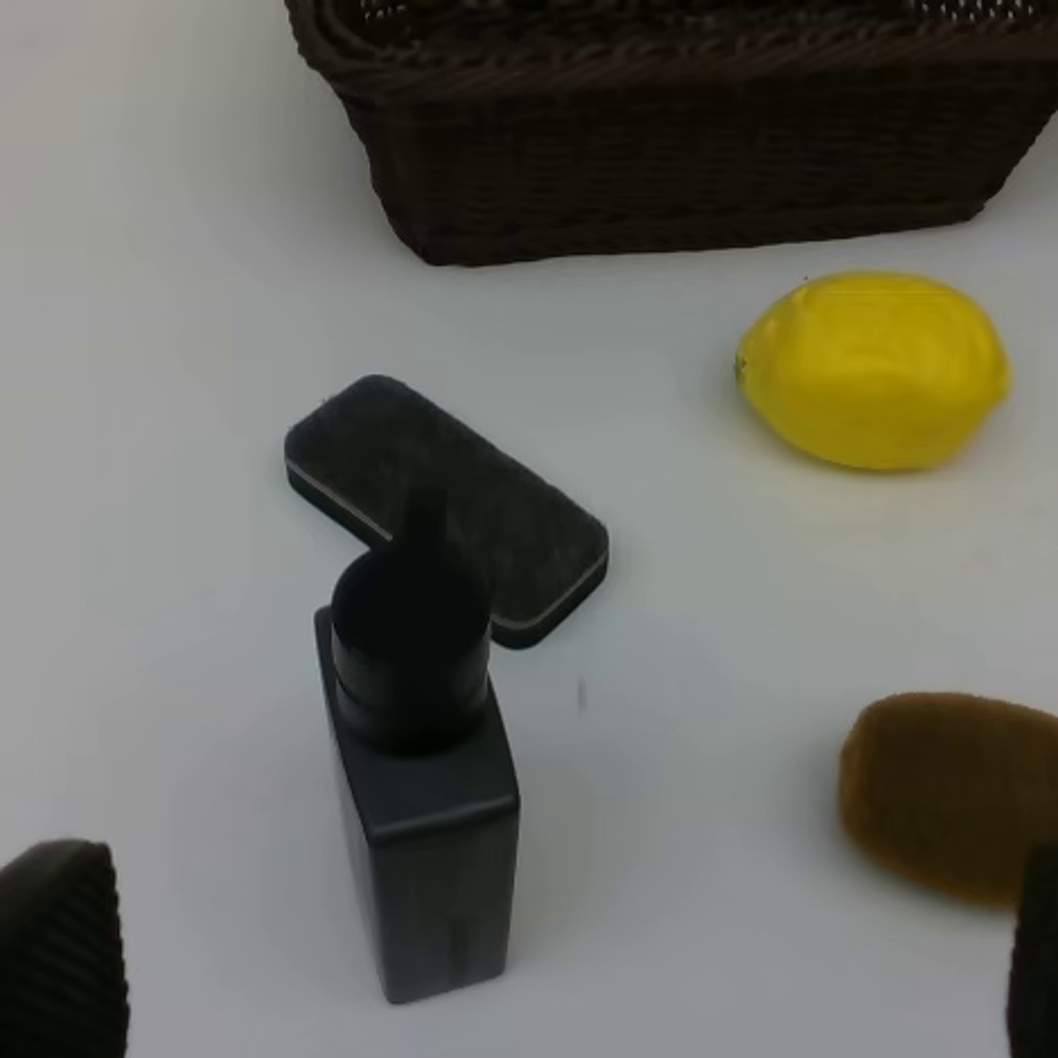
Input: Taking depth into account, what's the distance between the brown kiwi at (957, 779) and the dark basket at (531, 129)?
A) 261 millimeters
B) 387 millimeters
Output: A)
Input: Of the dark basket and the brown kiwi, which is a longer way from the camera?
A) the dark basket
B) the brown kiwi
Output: A)
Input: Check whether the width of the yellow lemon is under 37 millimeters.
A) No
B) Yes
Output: A)
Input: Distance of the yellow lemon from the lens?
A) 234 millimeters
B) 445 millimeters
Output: B)
